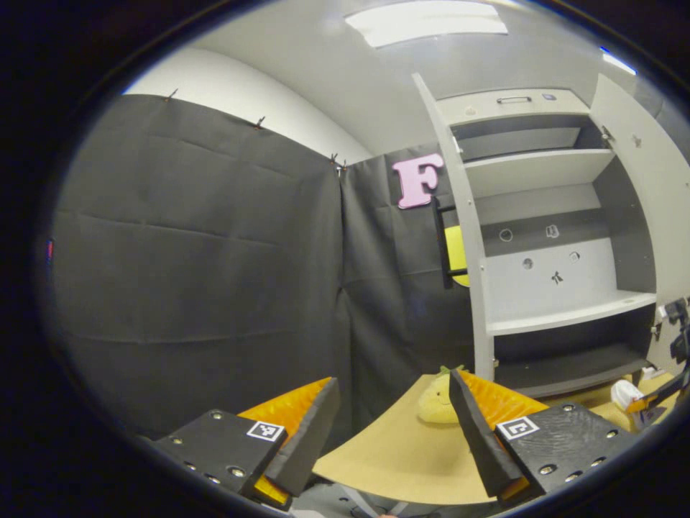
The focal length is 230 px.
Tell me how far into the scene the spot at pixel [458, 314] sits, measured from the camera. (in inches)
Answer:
36.9
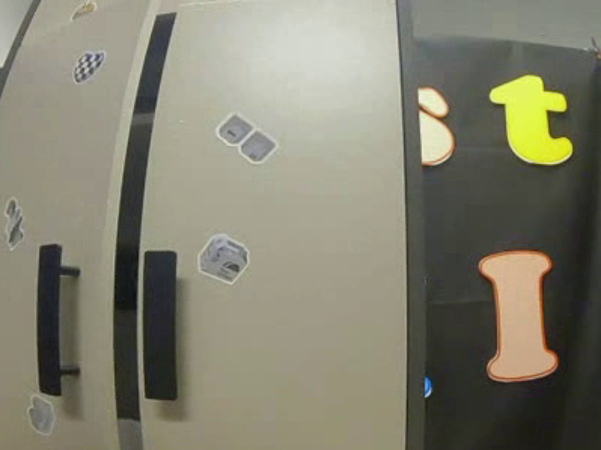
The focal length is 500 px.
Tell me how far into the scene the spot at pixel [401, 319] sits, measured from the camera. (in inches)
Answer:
14.7
